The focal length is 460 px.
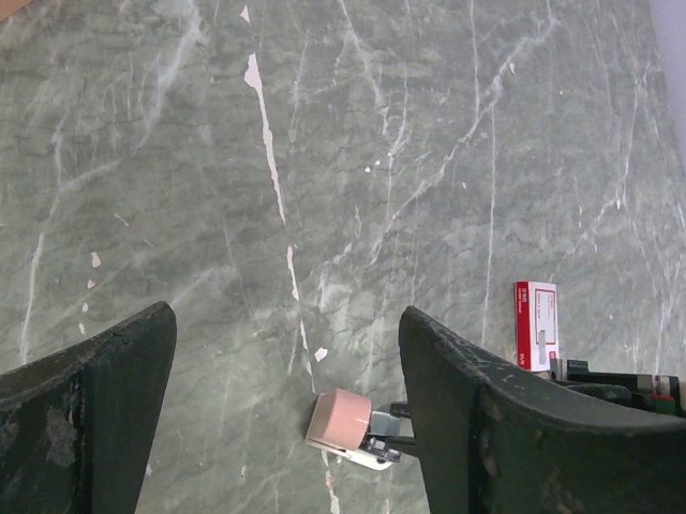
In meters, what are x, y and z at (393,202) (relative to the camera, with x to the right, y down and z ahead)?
(0.033, -0.036, 0.312)

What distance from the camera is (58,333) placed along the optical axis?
186mm

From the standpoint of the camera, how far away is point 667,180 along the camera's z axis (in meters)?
0.587

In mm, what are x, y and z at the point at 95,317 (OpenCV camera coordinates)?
(-110, 27, 196)

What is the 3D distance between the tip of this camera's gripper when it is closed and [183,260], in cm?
9.7

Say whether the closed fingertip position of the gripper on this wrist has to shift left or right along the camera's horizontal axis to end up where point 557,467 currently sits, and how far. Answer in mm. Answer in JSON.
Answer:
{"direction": "right", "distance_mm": 45}

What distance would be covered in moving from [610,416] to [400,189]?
0.259 m

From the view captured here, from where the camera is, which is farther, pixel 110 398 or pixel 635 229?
pixel 635 229

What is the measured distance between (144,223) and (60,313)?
5.5 cm

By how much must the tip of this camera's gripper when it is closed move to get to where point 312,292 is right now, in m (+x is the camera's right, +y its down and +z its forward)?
(0.001, 0.002, 0.117)

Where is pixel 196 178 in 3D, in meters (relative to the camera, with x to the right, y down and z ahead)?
(-0.075, -0.041, 0.233)

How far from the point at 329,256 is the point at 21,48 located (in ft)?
0.599

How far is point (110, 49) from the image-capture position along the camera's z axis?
0.215m

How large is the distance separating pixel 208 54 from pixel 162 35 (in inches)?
0.99

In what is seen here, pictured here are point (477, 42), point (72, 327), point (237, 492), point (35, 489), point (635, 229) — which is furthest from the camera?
point (635, 229)

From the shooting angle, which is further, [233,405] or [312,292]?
[312,292]

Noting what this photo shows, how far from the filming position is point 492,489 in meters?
0.078

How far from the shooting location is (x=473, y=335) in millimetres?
341

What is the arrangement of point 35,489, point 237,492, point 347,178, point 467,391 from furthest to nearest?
point 347,178, point 237,492, point 467,391, point 35,489

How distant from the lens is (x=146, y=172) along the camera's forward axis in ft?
0.714

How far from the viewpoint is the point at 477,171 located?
0.370 metres

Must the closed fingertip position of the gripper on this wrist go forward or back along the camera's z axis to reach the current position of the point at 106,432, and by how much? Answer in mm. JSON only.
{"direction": "back", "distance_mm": 55}

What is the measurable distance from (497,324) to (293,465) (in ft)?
0.634

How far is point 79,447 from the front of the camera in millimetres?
82

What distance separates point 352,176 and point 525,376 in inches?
8.50

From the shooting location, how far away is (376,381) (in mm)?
284
